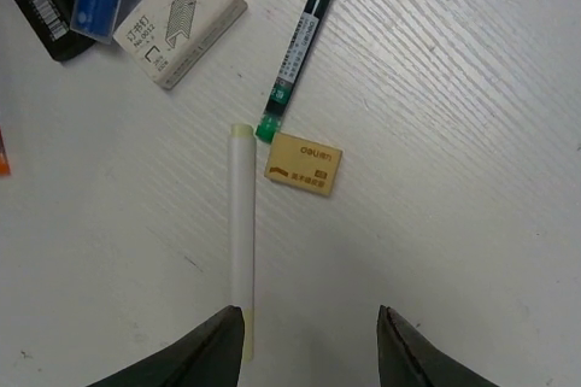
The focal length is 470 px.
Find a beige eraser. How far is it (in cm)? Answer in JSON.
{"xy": [303, 165], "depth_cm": 22.1}
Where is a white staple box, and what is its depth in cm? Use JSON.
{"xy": [179, 23], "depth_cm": 20.7}
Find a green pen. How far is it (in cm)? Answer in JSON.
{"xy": [301, 47], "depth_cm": 21.3}
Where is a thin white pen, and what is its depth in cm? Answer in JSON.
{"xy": [241, 240], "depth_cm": 24.2}
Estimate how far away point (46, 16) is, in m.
0.218
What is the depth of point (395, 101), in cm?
22.0
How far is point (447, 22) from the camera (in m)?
0.210
